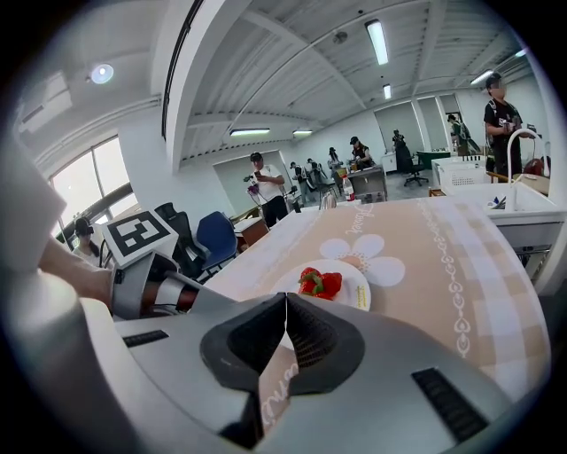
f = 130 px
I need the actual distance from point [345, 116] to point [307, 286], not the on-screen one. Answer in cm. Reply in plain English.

The actual distance between point [345, 116] and point [307, 286] is close to 600.1 centimeters.

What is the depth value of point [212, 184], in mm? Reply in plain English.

Point [212, 184] lies at roughly 3656 millimeters from the camera.

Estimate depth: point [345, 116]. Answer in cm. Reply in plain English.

Point [345, 116] lies at roughly 387.0 centimeters from the camera.

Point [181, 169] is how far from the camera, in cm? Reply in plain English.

From the lens, point [181, 169] is about 302.1 centimeters away.

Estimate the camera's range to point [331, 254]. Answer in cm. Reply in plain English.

In this image, the depth of point [331, 254] is roughly 25.6 centimeters.

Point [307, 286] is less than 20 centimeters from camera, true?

yes

